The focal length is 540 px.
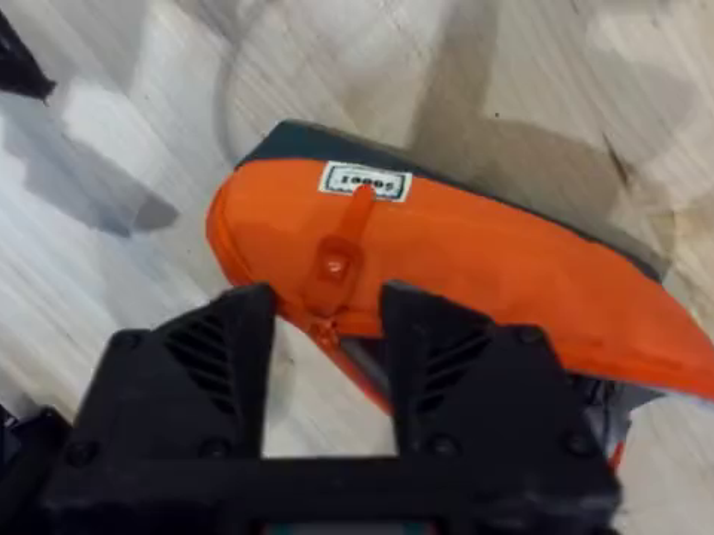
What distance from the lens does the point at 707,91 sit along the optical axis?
234mm

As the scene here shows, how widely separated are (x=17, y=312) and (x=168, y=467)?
320 mm

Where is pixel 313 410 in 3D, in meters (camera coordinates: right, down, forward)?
(-0.029, 0.095, 0.360)

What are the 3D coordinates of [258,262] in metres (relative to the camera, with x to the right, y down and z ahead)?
(-0.041, -0.002, 0.221)

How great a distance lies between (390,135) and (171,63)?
112 millimetres

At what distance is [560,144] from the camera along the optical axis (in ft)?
0.829

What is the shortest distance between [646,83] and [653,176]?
42 mm

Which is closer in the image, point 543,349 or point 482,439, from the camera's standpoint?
point 482,439

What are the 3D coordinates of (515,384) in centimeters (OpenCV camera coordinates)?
(3.6, 2.7, 12.9)

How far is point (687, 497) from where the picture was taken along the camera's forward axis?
348 millimetres

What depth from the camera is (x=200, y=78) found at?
0.852 feet

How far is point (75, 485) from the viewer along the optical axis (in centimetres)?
9.8

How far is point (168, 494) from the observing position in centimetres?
9.7

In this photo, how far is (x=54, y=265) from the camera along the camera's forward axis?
0.331 metres

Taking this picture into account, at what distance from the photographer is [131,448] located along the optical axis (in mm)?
110

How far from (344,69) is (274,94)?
36mm

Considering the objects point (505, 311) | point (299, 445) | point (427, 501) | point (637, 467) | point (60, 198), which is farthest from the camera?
point (299, 445)

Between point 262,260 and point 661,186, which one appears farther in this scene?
point 661,186

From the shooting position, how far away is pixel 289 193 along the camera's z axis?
232mm

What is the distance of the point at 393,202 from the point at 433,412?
12.2cm

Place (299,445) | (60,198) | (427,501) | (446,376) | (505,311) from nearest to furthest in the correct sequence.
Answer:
1. (427,501)
2. (446,376)
3. (505,311)
4. (60,198)
5. (299,445)

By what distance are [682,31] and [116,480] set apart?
0.830ft

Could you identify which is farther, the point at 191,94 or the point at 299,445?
the point at 299,445
